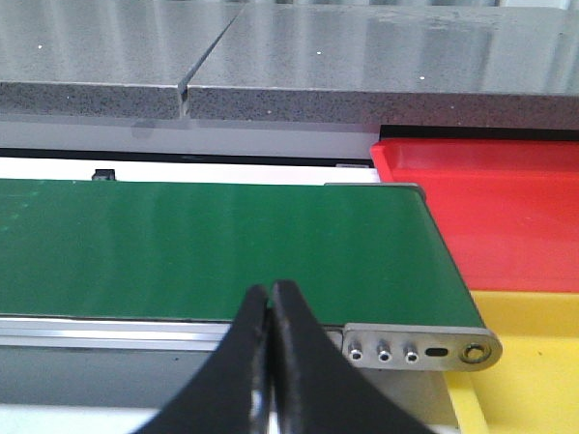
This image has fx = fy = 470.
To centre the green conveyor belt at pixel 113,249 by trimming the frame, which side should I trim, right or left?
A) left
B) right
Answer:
B
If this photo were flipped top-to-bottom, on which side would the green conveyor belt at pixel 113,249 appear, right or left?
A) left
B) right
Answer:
A
